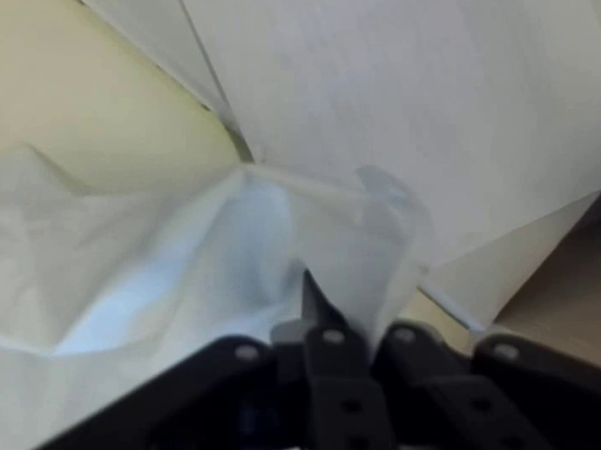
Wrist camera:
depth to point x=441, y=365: 121 mm.
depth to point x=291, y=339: 138 mm.
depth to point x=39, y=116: 208 mm.
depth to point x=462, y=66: 240 mm.
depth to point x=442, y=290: 250 mm.
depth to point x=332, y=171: 234 mm.
